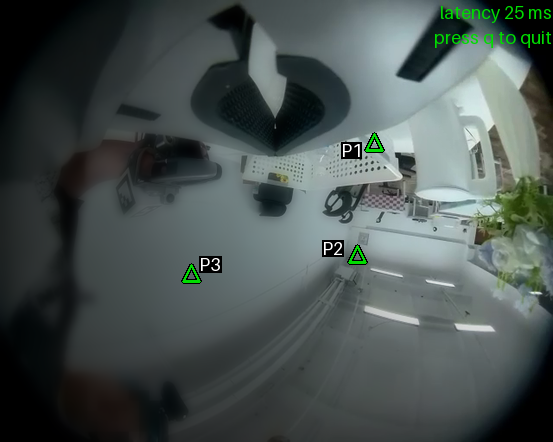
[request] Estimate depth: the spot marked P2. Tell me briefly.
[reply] About 5.34 metres from the camera.
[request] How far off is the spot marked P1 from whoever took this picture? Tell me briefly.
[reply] Estimated at 0.14 metres.
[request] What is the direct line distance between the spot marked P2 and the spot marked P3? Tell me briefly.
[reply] Just about 6.33 metres.
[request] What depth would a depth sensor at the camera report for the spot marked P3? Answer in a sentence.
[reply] The spot marked P3 sits about 0.90 metres away.
